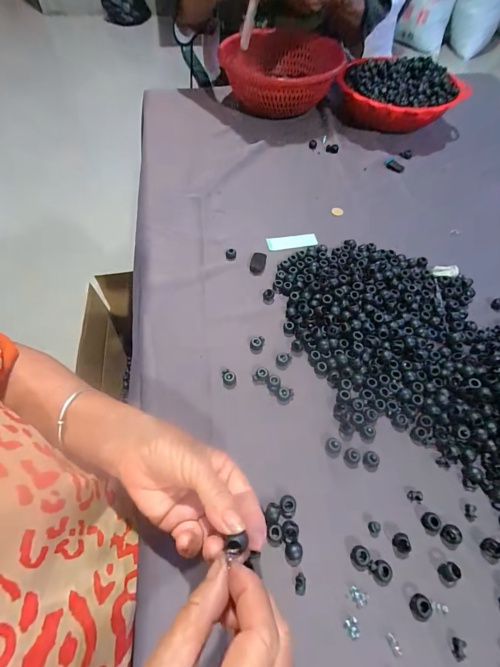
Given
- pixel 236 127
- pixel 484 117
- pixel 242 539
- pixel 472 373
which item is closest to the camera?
pixel 242 539

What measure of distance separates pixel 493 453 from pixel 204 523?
302 mm

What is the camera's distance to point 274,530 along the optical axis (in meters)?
0.284

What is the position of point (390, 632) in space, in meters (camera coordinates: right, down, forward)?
(0.116, 0.248, 0.254)

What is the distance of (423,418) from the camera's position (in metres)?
0.338

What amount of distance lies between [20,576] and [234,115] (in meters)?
0.822

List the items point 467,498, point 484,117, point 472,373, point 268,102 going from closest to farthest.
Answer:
1. point 467,498
2. point 472,373
3. point 268,102
4. point 484,117

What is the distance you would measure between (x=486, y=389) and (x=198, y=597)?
1.129ft

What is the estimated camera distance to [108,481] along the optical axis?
0.300 meters

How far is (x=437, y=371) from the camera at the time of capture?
1.180 ft

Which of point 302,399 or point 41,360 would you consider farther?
point 302,399

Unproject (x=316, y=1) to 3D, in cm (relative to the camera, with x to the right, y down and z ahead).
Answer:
(12.1, -60.7, 56.2)

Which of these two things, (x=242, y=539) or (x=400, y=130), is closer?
(x=242, y=539)

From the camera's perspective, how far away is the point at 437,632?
25.5 centimetres

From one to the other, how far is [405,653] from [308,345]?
28.3cm

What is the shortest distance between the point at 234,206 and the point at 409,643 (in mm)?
657

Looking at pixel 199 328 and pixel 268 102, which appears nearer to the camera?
pixel 199 328

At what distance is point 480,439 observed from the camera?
319 mm

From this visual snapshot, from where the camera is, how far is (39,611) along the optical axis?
0.612ft

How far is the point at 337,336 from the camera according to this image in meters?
0.384

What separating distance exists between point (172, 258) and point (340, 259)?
25.3 cm

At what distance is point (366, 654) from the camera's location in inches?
9.77

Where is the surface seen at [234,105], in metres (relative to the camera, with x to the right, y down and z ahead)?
(-0.033, -0.508, 0.684)
